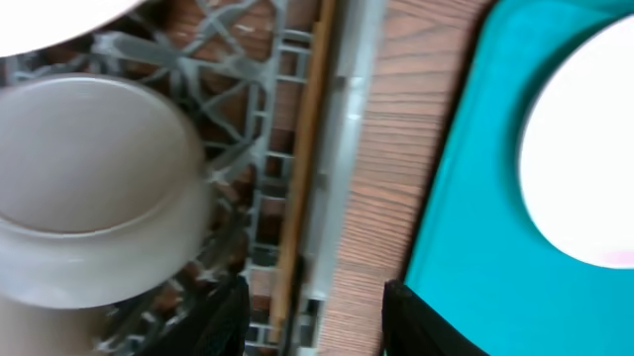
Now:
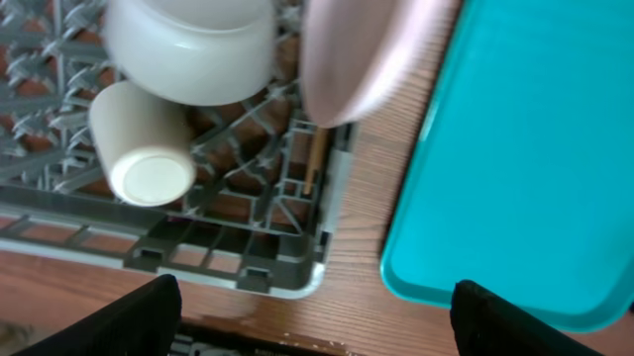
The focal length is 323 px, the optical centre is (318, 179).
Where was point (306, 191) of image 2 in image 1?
[272, 337]
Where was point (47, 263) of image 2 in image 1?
out of view
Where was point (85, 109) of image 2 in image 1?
out of view
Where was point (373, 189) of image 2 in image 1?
[355, 319]
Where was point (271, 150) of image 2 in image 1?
hidden
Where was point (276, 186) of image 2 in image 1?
hidden
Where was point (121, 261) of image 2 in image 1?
out of view
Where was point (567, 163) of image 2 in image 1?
[585, 280]
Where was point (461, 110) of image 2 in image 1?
[455, 228]
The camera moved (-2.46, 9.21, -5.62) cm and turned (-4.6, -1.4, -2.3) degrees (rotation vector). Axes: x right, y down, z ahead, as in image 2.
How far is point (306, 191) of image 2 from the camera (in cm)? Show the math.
Same point in image 1: (272, 337)
Lens distortion: small
Corrected for the turn = (272, 337) rotated by (4.6, 1.4, 2.3) degrees = (276, 304)
Disparity in y = 304 - 191 = 113 px
Pixels from centre = 304 - 179 = 125 px
Depth = (focal length × move down - pixels from centre × move ahead) / disparity = (323 × 9.21 - 125 × (-5.62)) / 113 = (2974.83 - (-702.5)) / 113 = 3677.33 / 113 = 32.5 cm
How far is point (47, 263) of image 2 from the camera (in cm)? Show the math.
Same point in image 1: out of view, so can't triangulate
Depth ≈ 38.7 cm
